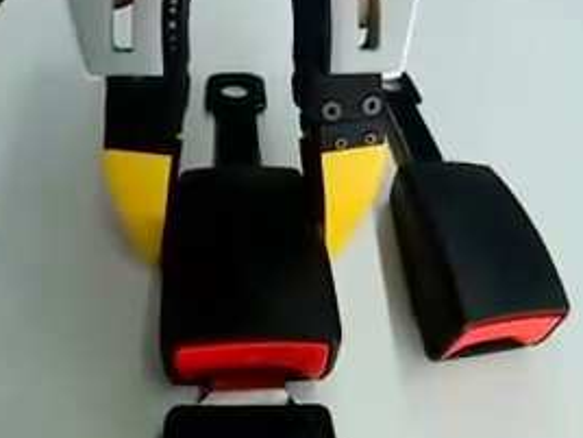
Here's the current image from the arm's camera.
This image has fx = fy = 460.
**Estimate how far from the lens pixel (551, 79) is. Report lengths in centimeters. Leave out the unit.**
30

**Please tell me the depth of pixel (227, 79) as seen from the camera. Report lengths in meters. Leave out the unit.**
0.22

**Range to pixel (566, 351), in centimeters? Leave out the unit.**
17

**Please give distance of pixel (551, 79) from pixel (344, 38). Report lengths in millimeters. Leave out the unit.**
259

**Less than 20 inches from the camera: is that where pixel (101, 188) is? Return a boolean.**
True

